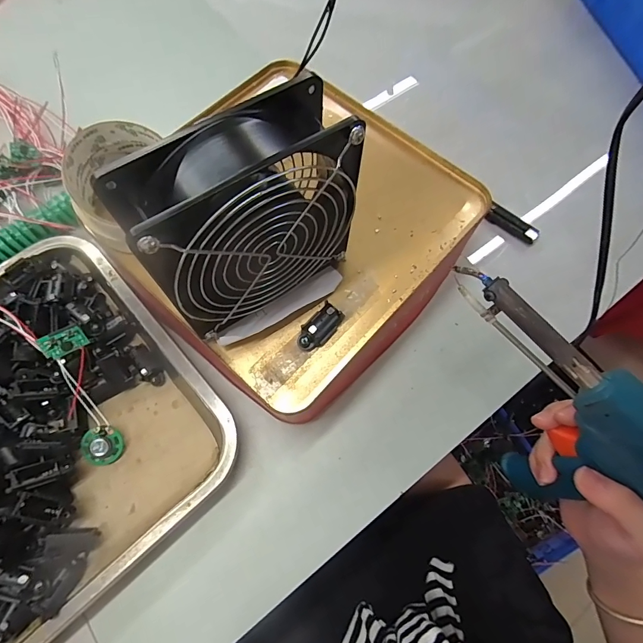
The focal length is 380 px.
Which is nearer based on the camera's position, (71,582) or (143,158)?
(143,158)

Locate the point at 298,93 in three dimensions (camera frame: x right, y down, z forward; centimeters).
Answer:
(-1.2, -11.3, 19.1)

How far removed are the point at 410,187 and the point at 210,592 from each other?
331mm

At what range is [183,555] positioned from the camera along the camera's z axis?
0.266m

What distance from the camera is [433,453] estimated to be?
0.289 m

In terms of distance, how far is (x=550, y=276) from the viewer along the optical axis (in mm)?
350

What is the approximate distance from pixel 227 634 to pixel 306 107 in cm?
32.1

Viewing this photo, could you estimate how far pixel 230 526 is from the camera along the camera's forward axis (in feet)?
0.893

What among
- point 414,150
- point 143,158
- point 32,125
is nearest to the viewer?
point 143,158

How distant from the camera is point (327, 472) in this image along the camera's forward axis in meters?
0.290

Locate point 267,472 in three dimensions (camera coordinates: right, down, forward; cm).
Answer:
(-4.0, 11.4, 28.7)

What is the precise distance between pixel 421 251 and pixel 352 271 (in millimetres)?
55

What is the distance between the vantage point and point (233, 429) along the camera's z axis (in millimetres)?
280

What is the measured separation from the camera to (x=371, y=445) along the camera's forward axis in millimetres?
295

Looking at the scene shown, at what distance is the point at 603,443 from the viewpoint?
8.76 inches

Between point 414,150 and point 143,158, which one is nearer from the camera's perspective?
point 143,158

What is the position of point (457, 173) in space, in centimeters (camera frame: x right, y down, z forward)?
(11.0, -11.9, 31.0)

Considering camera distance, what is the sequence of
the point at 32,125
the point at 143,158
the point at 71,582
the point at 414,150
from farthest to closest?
1. the point at 32,125
2. the point at 414,150
3. the point at 71,582
4. the point at 143,158

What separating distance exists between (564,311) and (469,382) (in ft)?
0.378

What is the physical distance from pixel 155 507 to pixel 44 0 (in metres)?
0.612

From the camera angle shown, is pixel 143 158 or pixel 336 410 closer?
pixel 143 158

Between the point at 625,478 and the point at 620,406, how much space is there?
58 millimetres

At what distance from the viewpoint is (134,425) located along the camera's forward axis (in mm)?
297
